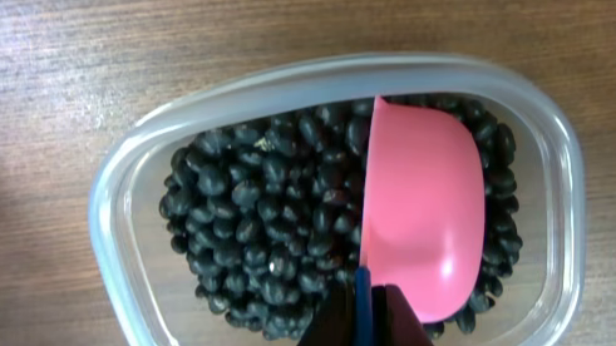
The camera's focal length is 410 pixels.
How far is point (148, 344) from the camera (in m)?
0.142
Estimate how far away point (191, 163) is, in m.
0.136
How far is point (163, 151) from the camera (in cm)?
12.9
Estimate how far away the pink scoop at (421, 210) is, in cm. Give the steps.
True size ≈ 3.6 cm
Edges: (365, 206), (483, 215)
Apparent size = √((483 − 365)² + (215 − 206)²) = 118 px
Depth = focal length × true size ÷ apparent size = 410 × 3.6 ÷ 118 = 12.5 cm
